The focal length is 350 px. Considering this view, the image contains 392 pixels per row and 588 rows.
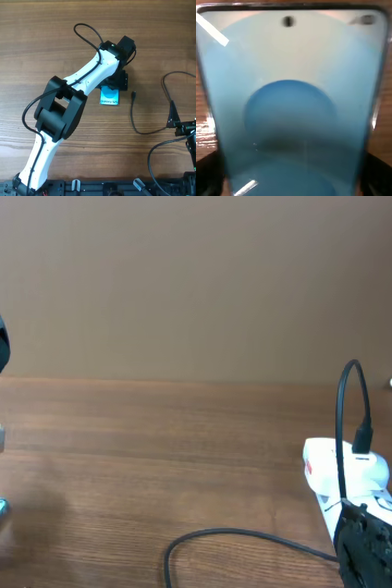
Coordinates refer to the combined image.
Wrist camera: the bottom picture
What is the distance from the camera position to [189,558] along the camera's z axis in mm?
301

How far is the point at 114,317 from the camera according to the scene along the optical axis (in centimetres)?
59.6

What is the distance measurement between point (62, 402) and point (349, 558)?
53.3 centimetres

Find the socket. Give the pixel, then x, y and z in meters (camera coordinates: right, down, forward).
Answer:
[349,467], at (0.139, 0.069, 0.333)

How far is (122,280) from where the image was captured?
22.42 inches

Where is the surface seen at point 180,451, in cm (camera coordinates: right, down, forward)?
(-1.9, 7.5, 44.5)

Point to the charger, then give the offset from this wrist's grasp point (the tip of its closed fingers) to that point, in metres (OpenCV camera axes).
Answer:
[258,536], offset (0.065, 0.097, 0.233)

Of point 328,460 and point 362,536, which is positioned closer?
point 362,536

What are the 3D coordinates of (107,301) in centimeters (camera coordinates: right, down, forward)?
(-15.0, -15.3, 58.4)

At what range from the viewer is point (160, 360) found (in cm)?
62.7

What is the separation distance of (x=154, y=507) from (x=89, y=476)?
0.09 meters

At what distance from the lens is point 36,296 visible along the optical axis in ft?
1.92

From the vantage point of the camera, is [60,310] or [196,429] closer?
[196,429]

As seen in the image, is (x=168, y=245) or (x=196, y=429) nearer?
(x=196, y=429)

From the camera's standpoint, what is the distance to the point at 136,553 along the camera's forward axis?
30.3 centimetres

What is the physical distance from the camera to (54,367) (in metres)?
0.64

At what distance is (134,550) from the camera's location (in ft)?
1.00

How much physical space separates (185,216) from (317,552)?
47.0 cm

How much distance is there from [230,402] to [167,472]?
0.656 feet
